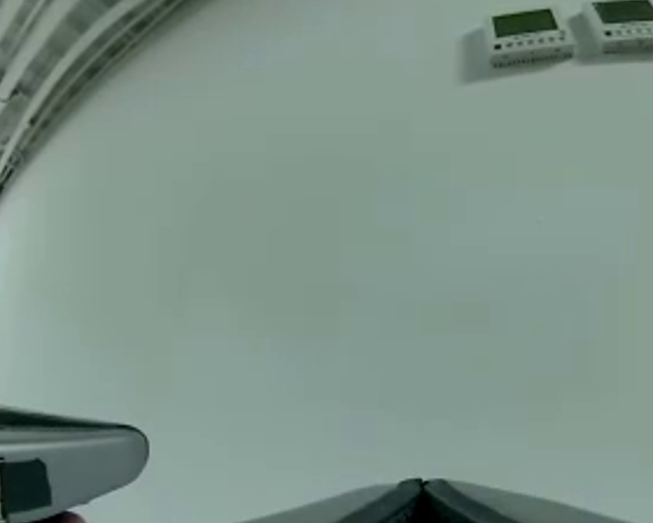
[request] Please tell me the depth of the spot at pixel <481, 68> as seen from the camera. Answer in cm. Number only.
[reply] 32.1
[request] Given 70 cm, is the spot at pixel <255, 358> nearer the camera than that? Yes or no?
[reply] Yes
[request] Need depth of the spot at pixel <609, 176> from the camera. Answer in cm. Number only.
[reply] 20.8
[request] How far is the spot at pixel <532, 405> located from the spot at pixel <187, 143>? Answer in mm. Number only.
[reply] 607
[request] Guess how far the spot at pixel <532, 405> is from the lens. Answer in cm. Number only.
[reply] 18.0
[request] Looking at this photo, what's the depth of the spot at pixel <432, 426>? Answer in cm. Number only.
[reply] 20.9
